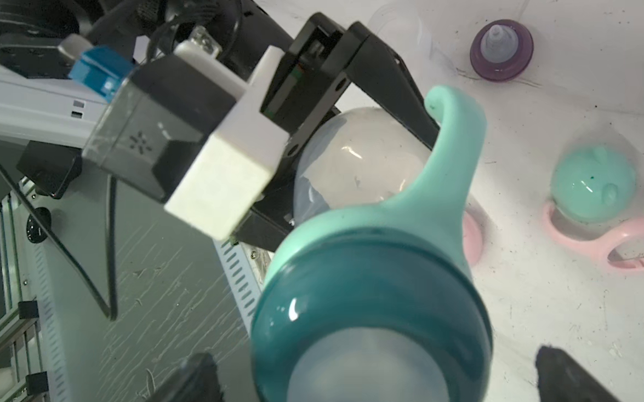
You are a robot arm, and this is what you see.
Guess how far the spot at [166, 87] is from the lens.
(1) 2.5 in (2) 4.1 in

(2) 4.1 in

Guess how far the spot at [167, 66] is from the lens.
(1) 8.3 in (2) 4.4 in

(2) 4.4 in

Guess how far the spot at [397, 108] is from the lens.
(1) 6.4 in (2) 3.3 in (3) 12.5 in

(1) 6.4 in

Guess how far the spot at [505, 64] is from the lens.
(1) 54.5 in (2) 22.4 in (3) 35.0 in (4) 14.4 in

(4) 14.4 in

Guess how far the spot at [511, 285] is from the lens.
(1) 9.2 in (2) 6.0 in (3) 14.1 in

(3) 14.1 in

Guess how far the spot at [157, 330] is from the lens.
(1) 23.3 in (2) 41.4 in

(1) 23.3 in

